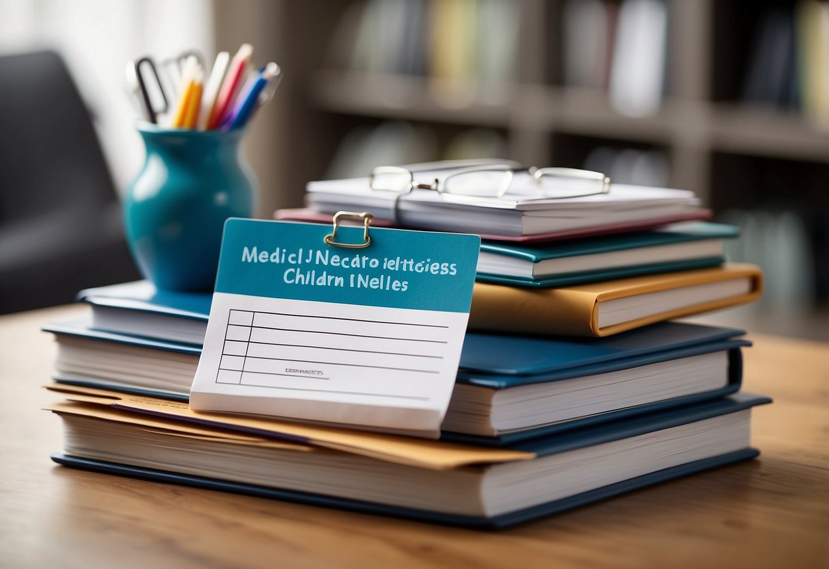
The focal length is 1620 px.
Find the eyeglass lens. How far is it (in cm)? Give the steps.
Location: (568, 185)
Endpoints: (538, 182), (603, 187)
Size in pixels = √((603 - 538)² + (187 - 182)²) = 65 px
Physical size ≈ 3.7 cm
Depth = focal length · physical size / size in pixels = 1620 · 3.7 / 65 = 92.2 cm
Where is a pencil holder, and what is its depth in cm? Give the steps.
Location: (185, 203)
Endpoints: (163, 288), (205, 132)
Size in pixels = √((205 - 163)² + (288 - 132)²) = 162 px
Physical size ≈ 9.3 cm
Depth = focal length · physical size / size in pixels = 1620 · 9.3 / 162 = 93.0 cm
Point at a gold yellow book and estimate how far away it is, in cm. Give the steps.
Location: (614, 303)
Endpoints: (469, 318), (760, 285)
Size in pixels = √((760 - 469)² + (318 - 285)²) = 293 px
Physical size ≈ 15.0 cm
Depth = focal length · physical size / size in pixels = 1620 · 15.0 / 293 = 82.9 cm
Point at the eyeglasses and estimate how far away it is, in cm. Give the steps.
Location: (495, 182)
Endpoints: (368, 180), (608, 183)
Size in pixels = √((608 - 368)² + (183 - 180)²) = 240 px
Physical size ≈ 13.3 cm
Depth = focal length · physical size / size in pixels = 1620 · 13.3 / 240 = 89.8 cm
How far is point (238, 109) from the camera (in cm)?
93.1
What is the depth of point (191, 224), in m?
0.929
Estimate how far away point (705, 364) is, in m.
0.862
